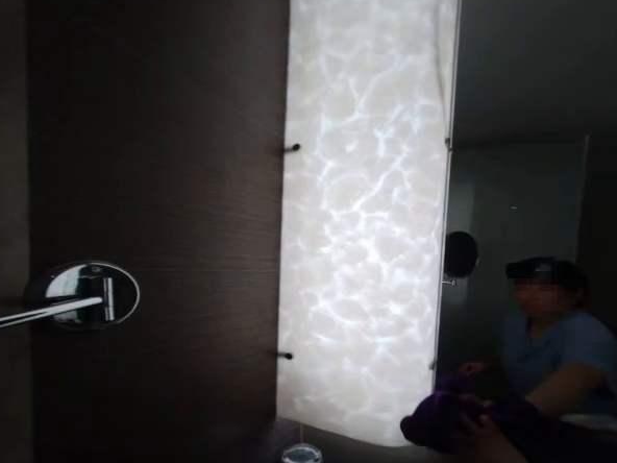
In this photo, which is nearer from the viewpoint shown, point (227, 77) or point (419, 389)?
point (419, 389)

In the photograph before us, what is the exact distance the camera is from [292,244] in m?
0.586

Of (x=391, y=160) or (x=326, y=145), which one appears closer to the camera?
(x=391, y=160)

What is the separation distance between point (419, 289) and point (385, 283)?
2.14 inches

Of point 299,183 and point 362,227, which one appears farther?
point 299,183

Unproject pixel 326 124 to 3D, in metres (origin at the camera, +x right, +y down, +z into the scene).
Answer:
(0.030, -0.225, 0.588)

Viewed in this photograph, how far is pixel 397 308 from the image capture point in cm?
46.8

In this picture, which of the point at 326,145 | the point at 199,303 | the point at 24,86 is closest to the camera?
the point at 24,86

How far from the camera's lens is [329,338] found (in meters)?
0.513

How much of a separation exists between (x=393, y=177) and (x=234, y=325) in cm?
37.8

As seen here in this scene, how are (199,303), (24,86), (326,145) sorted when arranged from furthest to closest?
1. (326,145)
2. (199,303)
3. (24,86)

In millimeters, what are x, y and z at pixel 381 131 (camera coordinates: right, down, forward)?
(110, -193, 534)

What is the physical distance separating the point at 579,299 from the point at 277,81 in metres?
1.030

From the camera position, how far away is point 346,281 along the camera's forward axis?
516 millimetres

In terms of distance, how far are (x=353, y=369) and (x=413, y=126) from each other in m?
0.498

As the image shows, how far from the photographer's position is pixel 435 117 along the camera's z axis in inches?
20.95

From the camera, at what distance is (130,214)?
39.1 cm

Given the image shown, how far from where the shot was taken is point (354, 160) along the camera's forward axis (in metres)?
0.548

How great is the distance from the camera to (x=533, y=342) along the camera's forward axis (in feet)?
2.981

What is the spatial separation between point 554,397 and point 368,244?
566 mm

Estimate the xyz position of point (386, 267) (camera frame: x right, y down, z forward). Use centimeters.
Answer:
(11.8, 7.2, 48.6)

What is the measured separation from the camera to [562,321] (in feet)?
2.784

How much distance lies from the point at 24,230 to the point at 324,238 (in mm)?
367
